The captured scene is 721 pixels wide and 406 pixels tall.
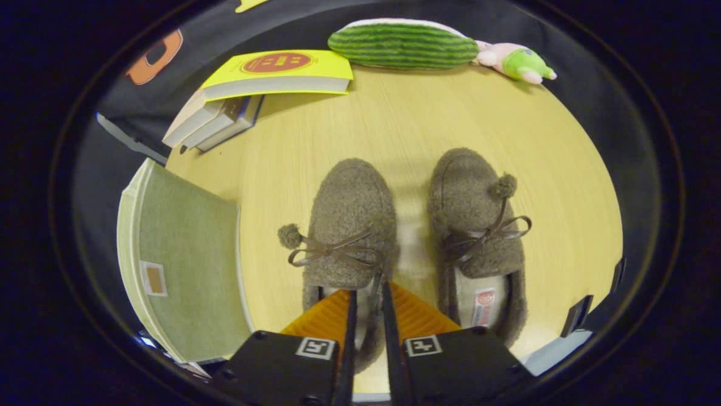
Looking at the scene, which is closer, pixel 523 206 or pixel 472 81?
pixel 523 206

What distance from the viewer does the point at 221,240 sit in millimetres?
216

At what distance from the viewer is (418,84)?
300 millimetres

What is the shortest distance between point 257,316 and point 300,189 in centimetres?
20.5

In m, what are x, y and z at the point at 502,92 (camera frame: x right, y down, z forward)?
(0.282, -0.261, 0.263)

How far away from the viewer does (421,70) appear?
1.039 ft

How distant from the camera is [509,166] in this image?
0.671 ft

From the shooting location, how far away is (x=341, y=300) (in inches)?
4.46

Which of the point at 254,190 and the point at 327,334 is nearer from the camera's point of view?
the point at 327,334

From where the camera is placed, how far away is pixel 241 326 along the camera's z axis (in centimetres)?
18.9

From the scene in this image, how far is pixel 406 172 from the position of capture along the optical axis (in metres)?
0.230

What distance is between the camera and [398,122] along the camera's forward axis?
0.870 feet

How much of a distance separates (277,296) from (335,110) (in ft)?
1.081

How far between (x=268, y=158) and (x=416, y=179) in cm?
22.9

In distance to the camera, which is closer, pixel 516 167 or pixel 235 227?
pixel 516 167

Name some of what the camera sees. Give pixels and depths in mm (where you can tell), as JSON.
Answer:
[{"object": "yellow book", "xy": [274, 75], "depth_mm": 238}, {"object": "pink-green plush toy", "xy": [518, 61]}, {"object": "wooden table", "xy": [408, 124], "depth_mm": 260}, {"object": "green fabric storage box", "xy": [183, 259]}, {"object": "striped watermelon plush", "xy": [404, 44]}]

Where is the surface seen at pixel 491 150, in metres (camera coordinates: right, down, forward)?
(0.175, -0.083, 0.218)

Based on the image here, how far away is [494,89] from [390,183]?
33.7 centimetres
